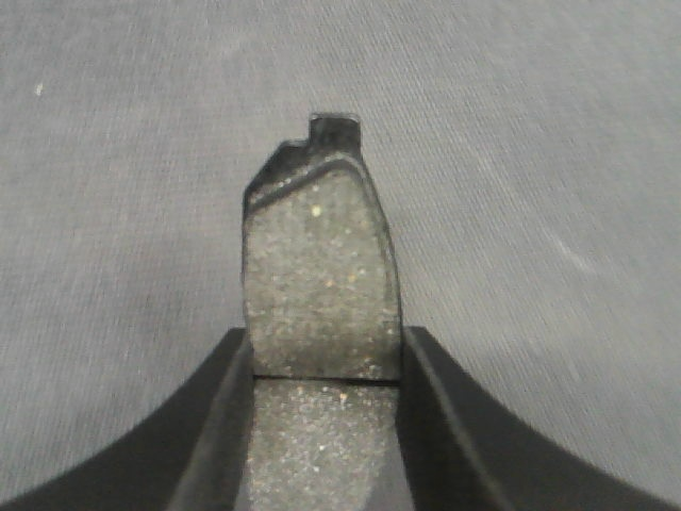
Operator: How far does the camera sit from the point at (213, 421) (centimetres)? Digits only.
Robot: 8.2
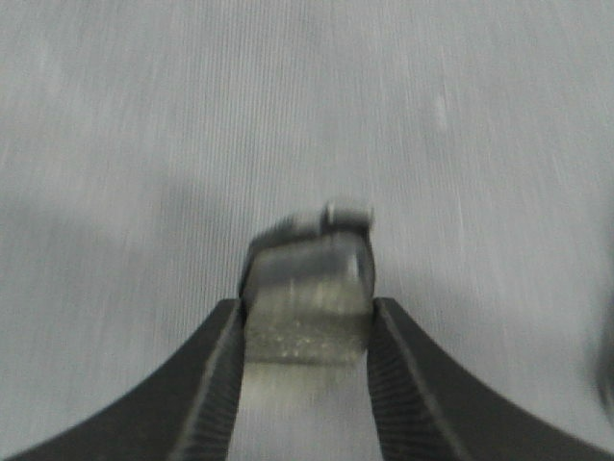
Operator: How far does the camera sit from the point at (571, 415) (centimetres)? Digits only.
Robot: 18.8
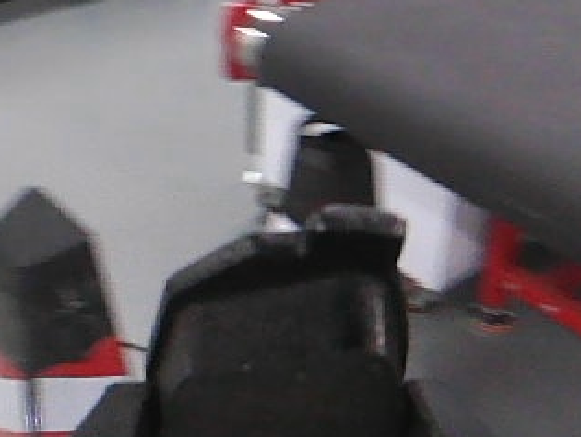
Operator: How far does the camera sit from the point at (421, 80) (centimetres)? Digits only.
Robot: 90.1
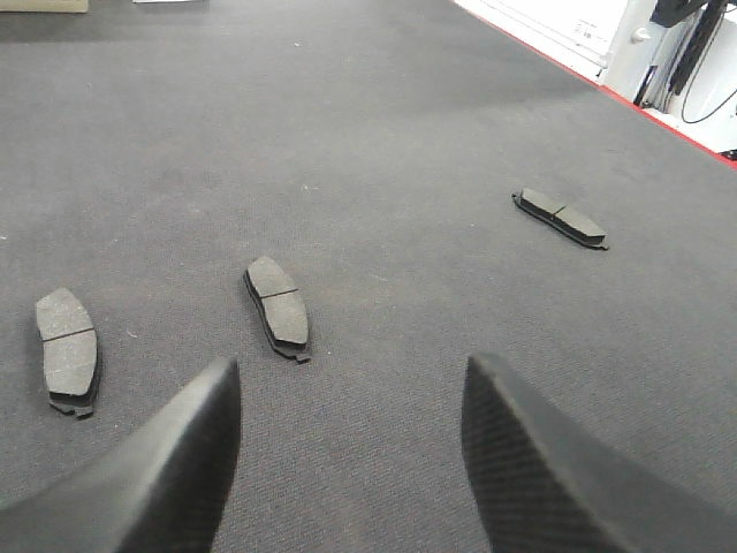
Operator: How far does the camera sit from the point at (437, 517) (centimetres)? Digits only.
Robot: 35.1
